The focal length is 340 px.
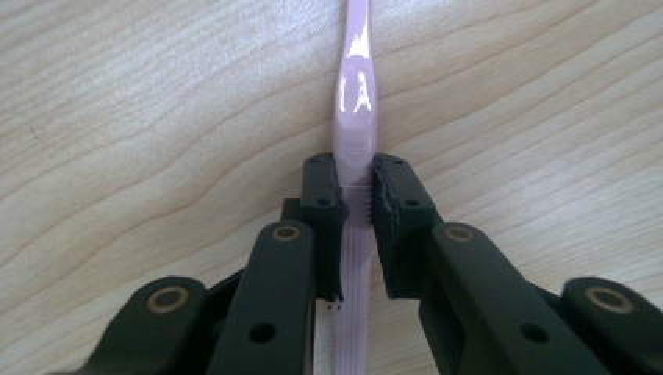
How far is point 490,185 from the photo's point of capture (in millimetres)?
117

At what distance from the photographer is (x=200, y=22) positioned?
0.10 metres

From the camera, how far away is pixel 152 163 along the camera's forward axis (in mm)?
110

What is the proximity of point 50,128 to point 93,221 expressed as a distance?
32mm

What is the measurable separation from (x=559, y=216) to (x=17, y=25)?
0.18 metres

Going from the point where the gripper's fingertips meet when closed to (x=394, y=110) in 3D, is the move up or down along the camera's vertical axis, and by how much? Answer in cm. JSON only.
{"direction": "up", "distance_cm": 2.7}

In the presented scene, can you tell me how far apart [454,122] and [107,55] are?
109 mm

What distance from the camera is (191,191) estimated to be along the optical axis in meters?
0.11

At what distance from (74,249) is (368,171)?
0.344 ft

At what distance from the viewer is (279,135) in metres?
0.11

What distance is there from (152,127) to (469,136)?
103 millimetres

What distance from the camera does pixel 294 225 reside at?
77mm

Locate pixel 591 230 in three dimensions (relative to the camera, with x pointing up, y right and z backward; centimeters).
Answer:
(-1.6, 9.5, -12.4)

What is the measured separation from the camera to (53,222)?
0.373 feet

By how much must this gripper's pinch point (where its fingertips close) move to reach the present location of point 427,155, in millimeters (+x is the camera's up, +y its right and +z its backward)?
(13, 22, -2)

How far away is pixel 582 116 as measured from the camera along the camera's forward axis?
0.11 m

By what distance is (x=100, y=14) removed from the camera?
0.10 m

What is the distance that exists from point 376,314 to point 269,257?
0.07m

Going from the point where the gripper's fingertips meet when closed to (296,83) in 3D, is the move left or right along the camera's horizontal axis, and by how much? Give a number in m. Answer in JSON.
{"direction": "left", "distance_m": 0.021}

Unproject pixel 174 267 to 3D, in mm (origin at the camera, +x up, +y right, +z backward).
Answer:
(-28, -56, -120)

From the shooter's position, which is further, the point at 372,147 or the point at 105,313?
the point at 105,313

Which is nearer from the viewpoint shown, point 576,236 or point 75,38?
point 75,38

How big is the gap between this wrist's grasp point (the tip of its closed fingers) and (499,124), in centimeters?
5.1

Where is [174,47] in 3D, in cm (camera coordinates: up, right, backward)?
(4.2, -4.7, -10.1)
